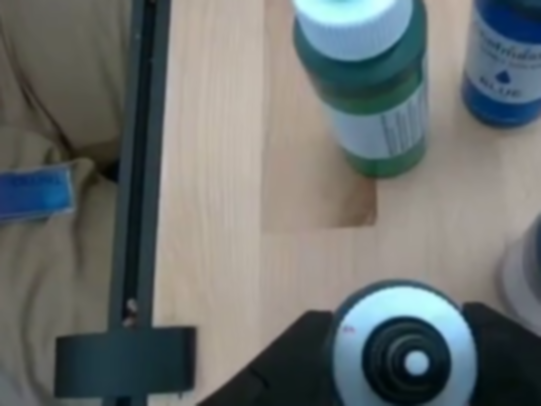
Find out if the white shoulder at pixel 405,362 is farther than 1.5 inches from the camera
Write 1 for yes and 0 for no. 1
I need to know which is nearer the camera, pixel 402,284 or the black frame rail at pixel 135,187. pixel 402,284
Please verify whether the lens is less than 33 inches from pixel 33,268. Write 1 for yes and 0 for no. 1
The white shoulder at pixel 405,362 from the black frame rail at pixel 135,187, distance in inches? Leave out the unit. 6.7
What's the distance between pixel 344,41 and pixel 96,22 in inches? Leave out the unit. 18.9
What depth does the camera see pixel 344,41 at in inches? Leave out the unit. 4.4
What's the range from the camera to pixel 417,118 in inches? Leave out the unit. 6.1
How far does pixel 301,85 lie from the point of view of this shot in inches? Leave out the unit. 8.5
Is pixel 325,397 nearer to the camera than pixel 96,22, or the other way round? pixel 325,397
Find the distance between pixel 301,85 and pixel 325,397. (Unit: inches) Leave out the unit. 6.1
